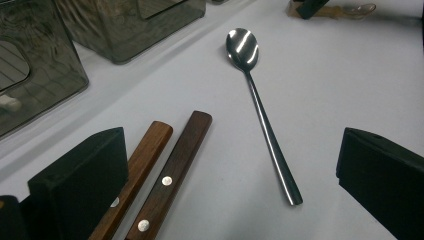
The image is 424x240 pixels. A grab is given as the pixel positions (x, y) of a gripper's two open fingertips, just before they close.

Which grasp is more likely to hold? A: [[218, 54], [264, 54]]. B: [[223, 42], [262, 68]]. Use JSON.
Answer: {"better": "A", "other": "slips"}

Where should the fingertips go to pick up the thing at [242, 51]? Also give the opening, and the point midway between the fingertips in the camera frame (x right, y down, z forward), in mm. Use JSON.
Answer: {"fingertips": [[215, 53], [267, 56]], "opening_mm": 56, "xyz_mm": [31, -69, 230]}

